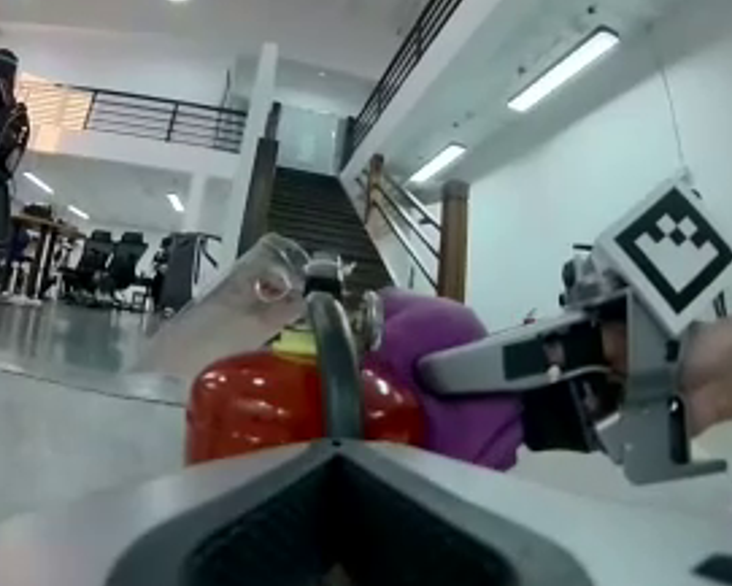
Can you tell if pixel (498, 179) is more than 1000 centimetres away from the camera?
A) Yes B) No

B) No

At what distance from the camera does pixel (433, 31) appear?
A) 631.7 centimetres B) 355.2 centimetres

B) 355.2 centimetres

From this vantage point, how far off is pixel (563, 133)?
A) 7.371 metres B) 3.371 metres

B) 3.371 metres

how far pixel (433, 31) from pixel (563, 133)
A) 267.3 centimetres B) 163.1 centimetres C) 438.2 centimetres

B) 163.1 centimetres

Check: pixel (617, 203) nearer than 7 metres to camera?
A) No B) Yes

B) Yes

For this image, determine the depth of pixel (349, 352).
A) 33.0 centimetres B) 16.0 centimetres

B) 16.0 centimetres

